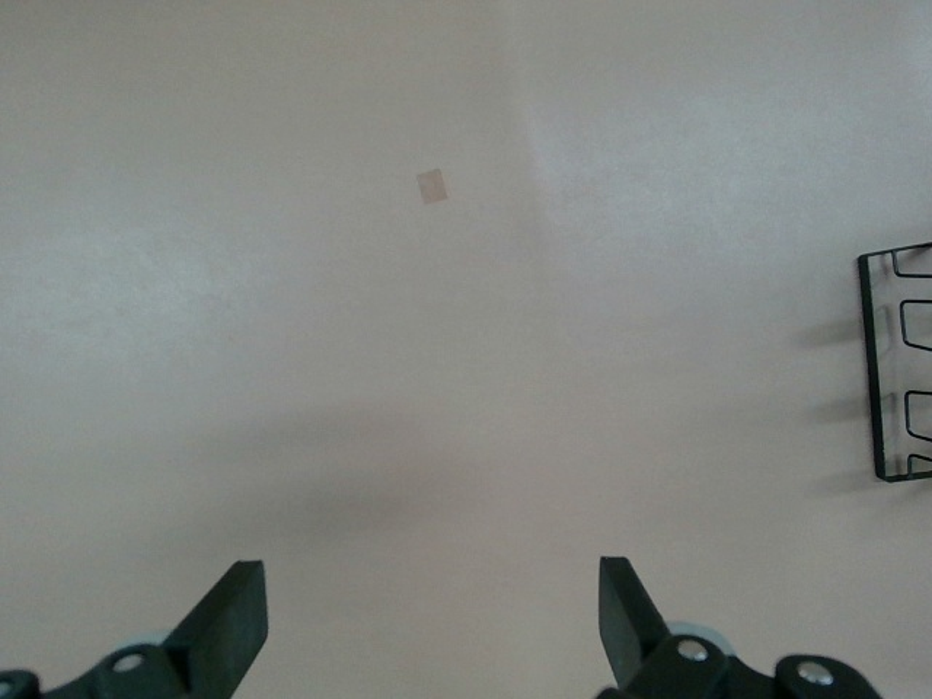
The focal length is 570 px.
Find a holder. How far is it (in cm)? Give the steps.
Location: (891, 366)
Edge pixels: (894, 249), (894, 481)
Apparent size = 481 − 249 = 232 px
True size ≈ 22.7 cm
Distance from the camera = focal length × true size ÷ apparent size = 570 × 22.7 ÷ 232 = 55.8 cm
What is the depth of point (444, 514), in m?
0.578
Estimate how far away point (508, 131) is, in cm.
53.5
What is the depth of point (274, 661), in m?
0.603
